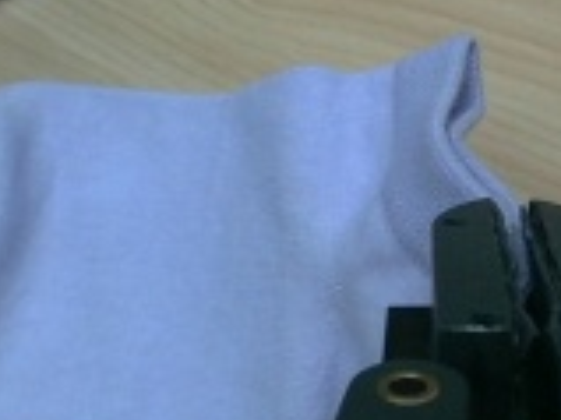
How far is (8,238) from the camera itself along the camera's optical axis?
195 millimetres

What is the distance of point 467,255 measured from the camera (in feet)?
0.292

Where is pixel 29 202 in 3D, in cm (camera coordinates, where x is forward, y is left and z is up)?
(20.0, 5.8, 0.2)

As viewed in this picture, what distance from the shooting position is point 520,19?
22.5cm

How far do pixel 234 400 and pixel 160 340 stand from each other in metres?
0.025

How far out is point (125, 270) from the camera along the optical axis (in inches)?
7.35

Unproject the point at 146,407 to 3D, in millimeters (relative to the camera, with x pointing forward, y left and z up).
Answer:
(172, 27, -42)

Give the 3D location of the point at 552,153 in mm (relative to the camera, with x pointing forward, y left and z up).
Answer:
(193, -71, 15)

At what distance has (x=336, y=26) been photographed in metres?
0.242

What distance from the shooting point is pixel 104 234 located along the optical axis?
192 mm

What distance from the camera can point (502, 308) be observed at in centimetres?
7.7

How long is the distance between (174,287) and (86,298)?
2.2cm

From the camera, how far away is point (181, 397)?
16.9 cm

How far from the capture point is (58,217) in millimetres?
198

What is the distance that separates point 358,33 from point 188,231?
0.301 feet

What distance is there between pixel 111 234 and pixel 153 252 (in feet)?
0.040
